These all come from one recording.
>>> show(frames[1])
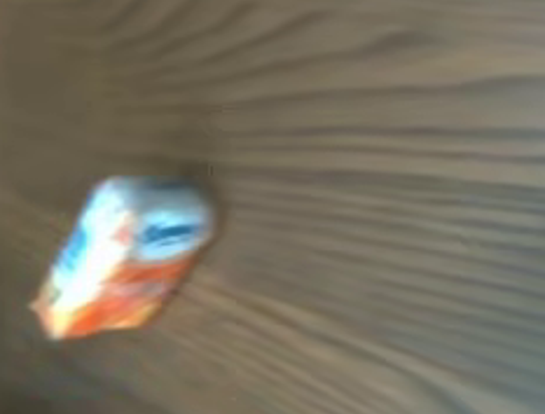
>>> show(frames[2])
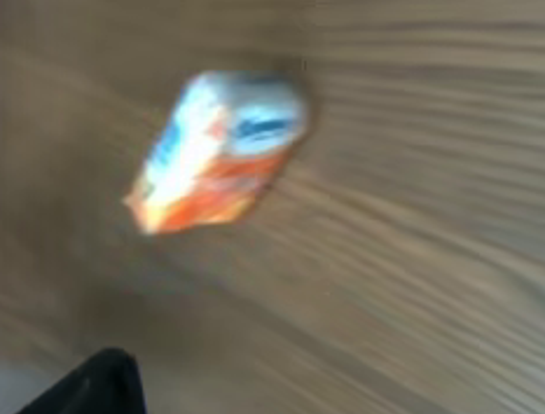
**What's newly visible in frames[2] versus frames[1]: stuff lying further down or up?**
down

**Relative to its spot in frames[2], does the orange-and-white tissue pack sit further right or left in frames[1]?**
left

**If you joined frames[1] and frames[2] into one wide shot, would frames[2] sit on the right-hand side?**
no

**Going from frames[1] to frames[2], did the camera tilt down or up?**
down

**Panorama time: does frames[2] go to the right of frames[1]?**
no

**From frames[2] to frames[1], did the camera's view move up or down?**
up

